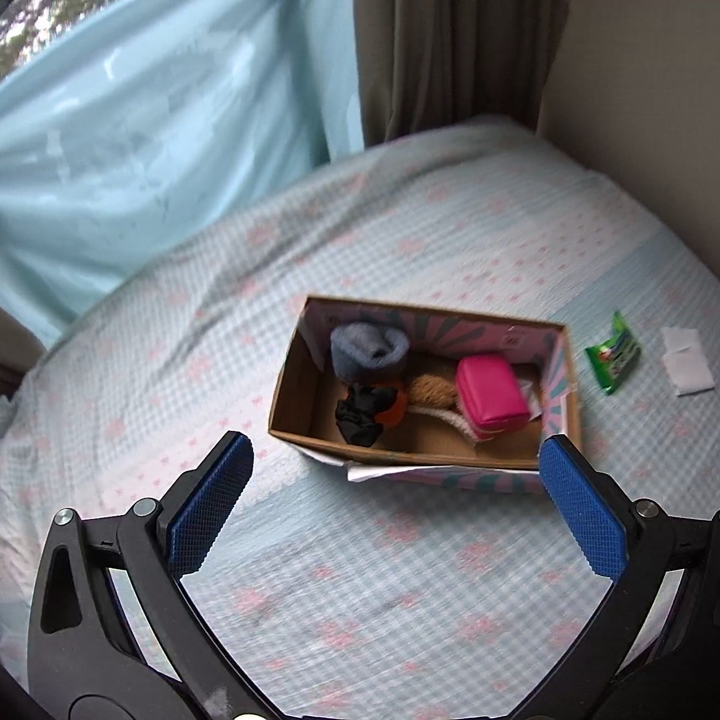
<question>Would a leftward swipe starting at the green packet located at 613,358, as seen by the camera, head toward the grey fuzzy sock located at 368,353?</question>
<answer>yes</answer>
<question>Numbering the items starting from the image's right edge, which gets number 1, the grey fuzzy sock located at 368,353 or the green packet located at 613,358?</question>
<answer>the green packet</answer>
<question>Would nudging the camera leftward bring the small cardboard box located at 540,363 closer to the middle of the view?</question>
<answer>no</answer>
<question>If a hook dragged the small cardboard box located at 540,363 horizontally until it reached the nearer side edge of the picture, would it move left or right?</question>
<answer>right</answer>
